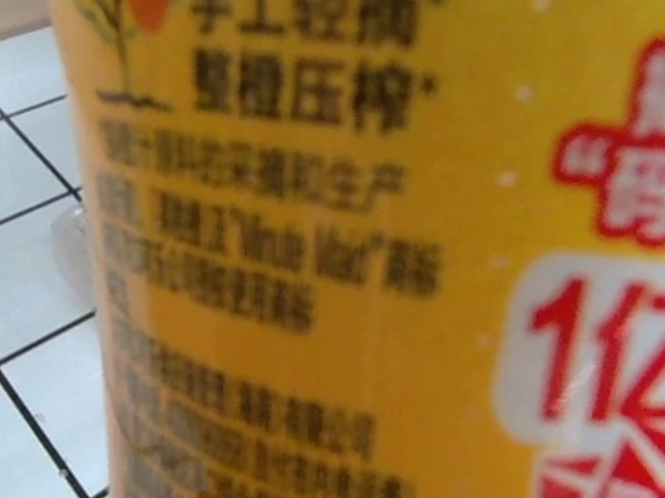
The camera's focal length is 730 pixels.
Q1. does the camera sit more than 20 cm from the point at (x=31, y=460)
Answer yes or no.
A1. yes

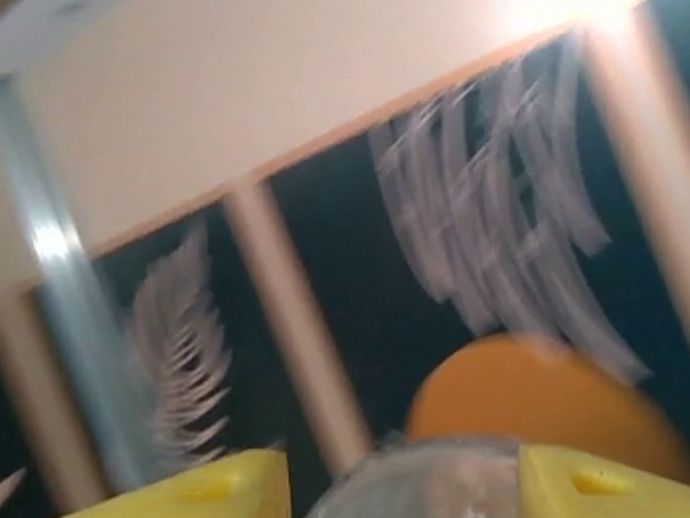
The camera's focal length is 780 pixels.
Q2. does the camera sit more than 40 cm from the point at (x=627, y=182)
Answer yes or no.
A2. yes

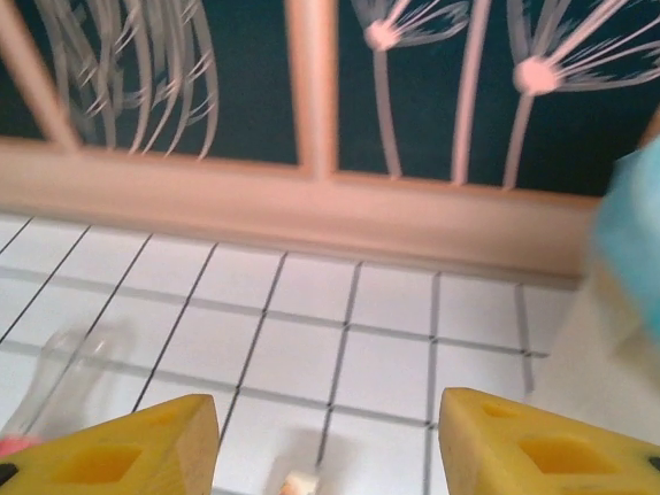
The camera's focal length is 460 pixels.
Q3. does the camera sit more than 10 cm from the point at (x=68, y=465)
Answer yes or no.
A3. no

